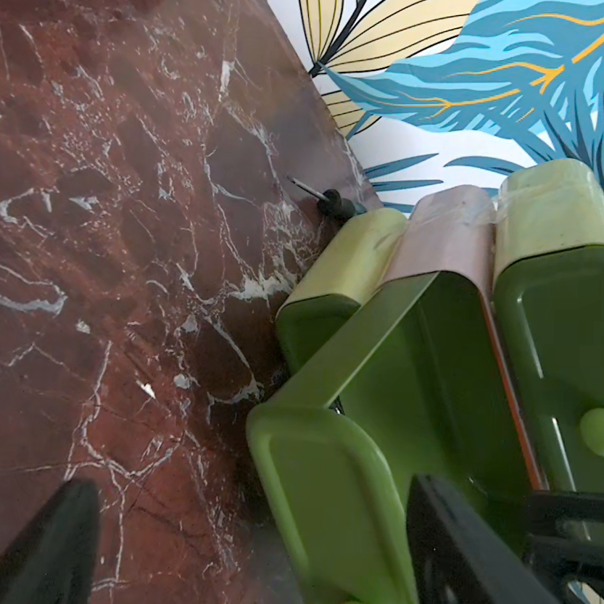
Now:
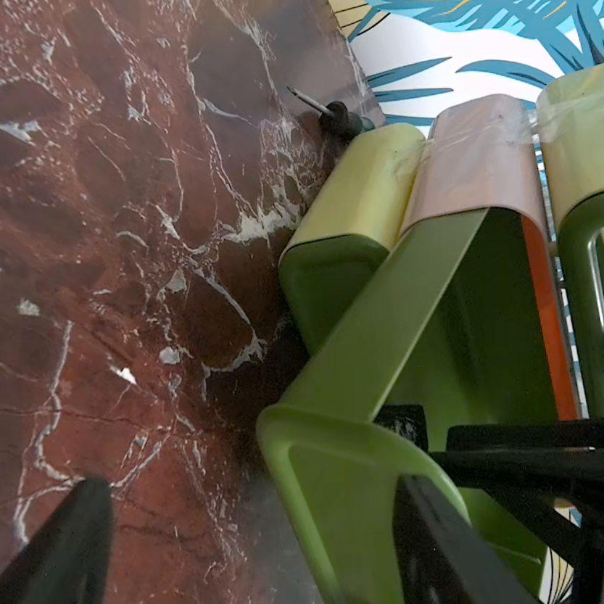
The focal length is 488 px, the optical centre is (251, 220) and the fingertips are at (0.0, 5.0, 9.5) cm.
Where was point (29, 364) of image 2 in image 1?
[81, 367]
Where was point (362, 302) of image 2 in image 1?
[334, 339]
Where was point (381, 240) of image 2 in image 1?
[357, 299]
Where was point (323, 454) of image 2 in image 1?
[294, 440]
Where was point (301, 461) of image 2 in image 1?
[278, 451]
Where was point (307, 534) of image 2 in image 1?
[284, 522]
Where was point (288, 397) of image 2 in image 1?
[269, 402]
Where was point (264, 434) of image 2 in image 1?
[251, 432]
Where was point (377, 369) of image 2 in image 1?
[338, 374]
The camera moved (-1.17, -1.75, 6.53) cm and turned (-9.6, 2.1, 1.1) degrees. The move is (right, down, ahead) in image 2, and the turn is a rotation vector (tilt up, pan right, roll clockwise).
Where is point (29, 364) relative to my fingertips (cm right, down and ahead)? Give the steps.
Match in image 1: (81, 367)
Lens distortion: small
With the camera's turn undone = (81, 367) rotated by (9.6, -2.1, -1.1) degrees = (69, 286)
Shift in y = 286 - 364 = -78 px
Pixels from centre = 286 - 220 = 66 px
Depth = (focal length × move down - pixels from centre × move ahead) / shift = (488 × (-1.75) - 66 × 6.53) / (-78) = (-854 - 430.98) / (-78) = -1284.98 / (-78) = 16.5 cm
Right of the camera ≈ -7.5 cm
Down from the camera ≈ 4.5 cm
Offset = (right, down, depth) - fingertips = (-7.5, 4.5, 16.5) - (0.0, 5.0, 9.5) = (-7.5, -0.5, 7.0) cm
Between the fingers? no
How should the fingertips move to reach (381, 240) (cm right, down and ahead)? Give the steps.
Match in image 1: (357, 299)
Lens distortion: small
With the camera's turn undone = (357, 299) rotated by (9.6, -2.1, -1.1) degrees = (338, 214)
Shift in x = 338 - 381 = -43 px
Pixels from centre = 338 - 251 = 87 px
Depth = (focal length × move right - pixels from centre × move ahead) / shift = (488 × (-1.17) - 87 × 6.53) / (-43) = (-570.96 - 568.11) / (-43) = -1139.07 / (-43) = 26.5 cm
Right of the camera = (x - centre x) × depth / focal length = (381 - 251) × 26.5 / 488 = 7.1 cm
Down from the camera = (y - centre y) × depth / focal length = (240 - 220) × 26.5 / 488 = 1.1 cm
Offset = (right, down, depth) - fingertips = (7.1, 1.1, 26.5) - (0.0, 5.0, 9.5) = (7.1, -3.9, 17.0) cm
Between the fingers? no
